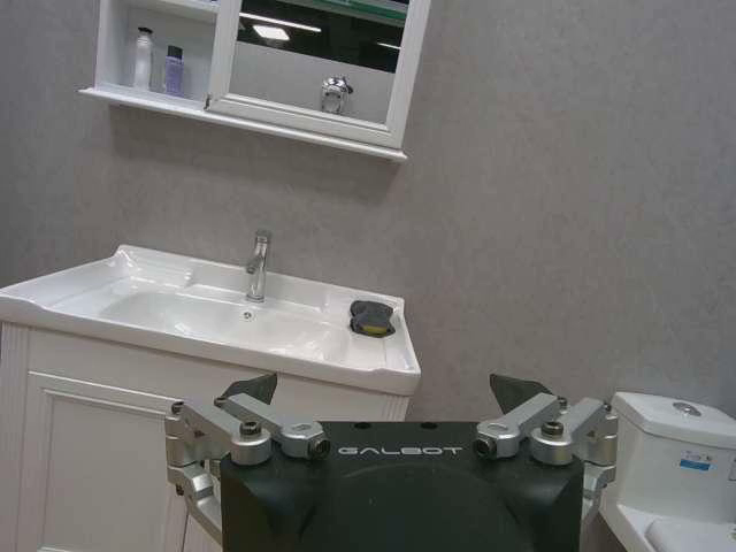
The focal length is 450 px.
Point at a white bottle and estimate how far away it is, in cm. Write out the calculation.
Location: (144, 45)
Endpoints: (141, 87), (145, 28)
Apparent size = √((145 - 141)² + (87 - 28)²) = 59 px
Physical size ≈ 13.4 cm
Depth = focal length · physical size / apparent size = 450 · 13.4 / 59 = 102.2 cm
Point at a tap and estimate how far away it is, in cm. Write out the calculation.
Location: (257, 263)
Endpoints: (252, 301), (260, 229)
Apparent size = √((260 - 252)² + (301 - 229)²) = 72 px
Physical size ≈ 18.9 cm
Depth = focal length · physical size / apparent size = 450 · 18.9 / 72 = 118.1 cm
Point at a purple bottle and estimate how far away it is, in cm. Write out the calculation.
Location: (173, 66)
Endpoints: (174, 46), (174, 94)
Apparent size = 94 - 46 = 48 px
Physical size ≈ 10.9 cm
Depth = focal length · physical size / apparent size = 450 · 10.9 / 48 = 102.2 cm
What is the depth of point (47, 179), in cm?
116.9
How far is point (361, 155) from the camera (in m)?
1.144
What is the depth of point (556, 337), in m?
1.237
